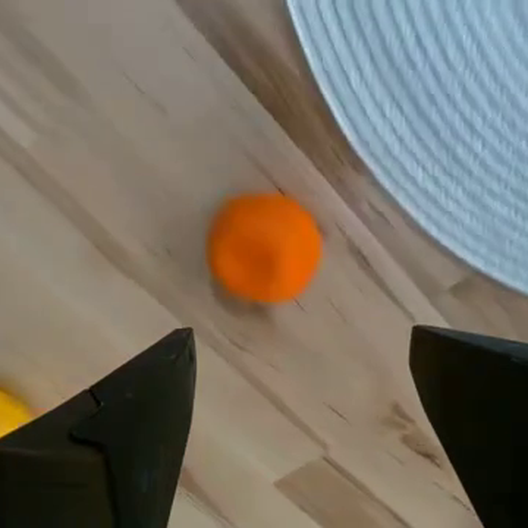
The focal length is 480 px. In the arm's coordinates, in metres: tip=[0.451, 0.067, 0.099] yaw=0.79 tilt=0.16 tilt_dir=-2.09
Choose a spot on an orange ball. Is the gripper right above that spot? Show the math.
Orange ball: pixel (264, 248)
Where the gripper would land: (322, 234)
Offset right in the image: about -0.021 m
Offset up in the image: about -0.004 m
Image right, in the arm's axes = (cos(yaw), sin(yaw)) = (cos(0.79), sin(0.79)) = (0.704, 0.710)
Image up, in the arm's axes = (-sin(yaw), cos(yaw)) = (-0.710, 0.704)
Move = offset right * image right + offset up * image up = -0.021 * (0.704, 0.710) + (-0.004) * (-0.710, 0.704) = (-0.012, -0.018) m
Goal = tip + move = (0.451, 0.067) + (-0.012, -0.018) = (0.439, 0.049) m
Length of the move = sqrt((-0.012)^2 + (-0.018)^2) = 0.022 m
Lined up (within 0.02 m)? 0.022 >= 0.02, so no
